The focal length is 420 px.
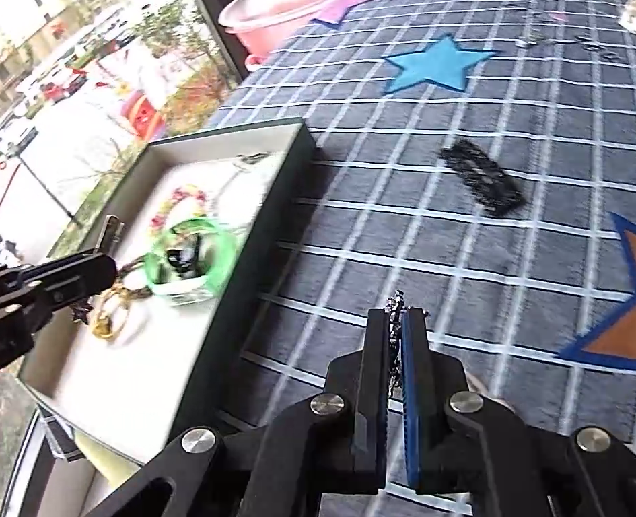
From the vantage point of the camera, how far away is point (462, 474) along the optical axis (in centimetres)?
6.6

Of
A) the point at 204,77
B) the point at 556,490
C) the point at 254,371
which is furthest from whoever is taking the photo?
the point at 204,77

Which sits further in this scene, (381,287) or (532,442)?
(381,287)

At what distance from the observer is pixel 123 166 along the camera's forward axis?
1041mm

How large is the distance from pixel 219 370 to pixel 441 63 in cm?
34.9

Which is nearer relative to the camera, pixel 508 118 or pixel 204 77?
pixel 508 118

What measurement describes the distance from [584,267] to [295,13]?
0.99m

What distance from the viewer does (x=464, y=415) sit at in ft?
0.24

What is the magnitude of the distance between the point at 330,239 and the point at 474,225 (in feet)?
0.33

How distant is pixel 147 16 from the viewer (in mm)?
984

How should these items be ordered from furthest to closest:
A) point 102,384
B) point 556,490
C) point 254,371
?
point 102,384, point 254,371, point 556,490

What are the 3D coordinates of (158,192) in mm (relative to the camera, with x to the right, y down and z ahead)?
(-173, -66, 417)

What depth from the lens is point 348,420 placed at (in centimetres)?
8.2

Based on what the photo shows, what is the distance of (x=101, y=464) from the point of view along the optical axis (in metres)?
0.24

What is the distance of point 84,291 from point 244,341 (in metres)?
0.11

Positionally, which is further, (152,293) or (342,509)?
(152,293)

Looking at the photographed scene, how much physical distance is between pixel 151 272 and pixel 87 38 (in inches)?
35.97

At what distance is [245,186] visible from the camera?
1.172 feet

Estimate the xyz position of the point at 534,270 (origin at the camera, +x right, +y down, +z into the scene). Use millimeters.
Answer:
(122, 9, 214)

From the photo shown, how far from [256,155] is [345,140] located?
0.289ft

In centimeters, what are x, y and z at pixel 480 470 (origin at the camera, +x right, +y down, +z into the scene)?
(2.7, 3.9, 6.3)

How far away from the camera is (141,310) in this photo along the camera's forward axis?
0.32 metres

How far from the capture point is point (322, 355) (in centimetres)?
23.9
